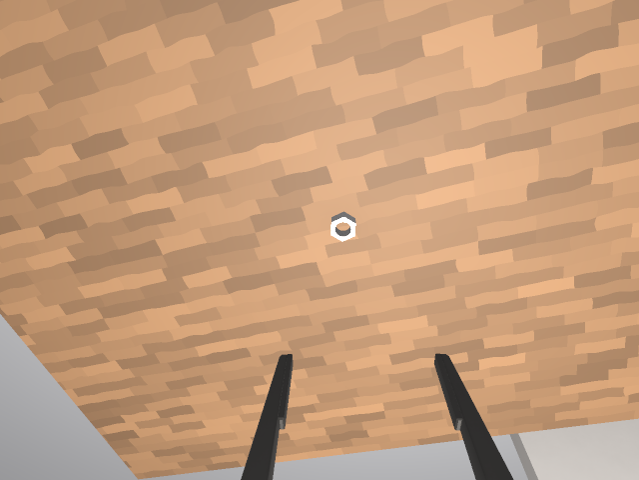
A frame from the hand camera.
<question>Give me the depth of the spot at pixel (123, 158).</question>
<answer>approximately 0.397 metres</answer>
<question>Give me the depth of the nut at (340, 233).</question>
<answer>approximately 0.416 metres</answer>
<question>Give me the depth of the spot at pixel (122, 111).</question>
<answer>approximately 0.374 metres</answer>
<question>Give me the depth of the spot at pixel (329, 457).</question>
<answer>approximately 1.763 metres</answer>
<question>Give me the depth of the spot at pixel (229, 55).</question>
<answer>approximately 0.345 metres</answer>
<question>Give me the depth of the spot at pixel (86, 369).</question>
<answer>approximately 0.550 metres</answer>
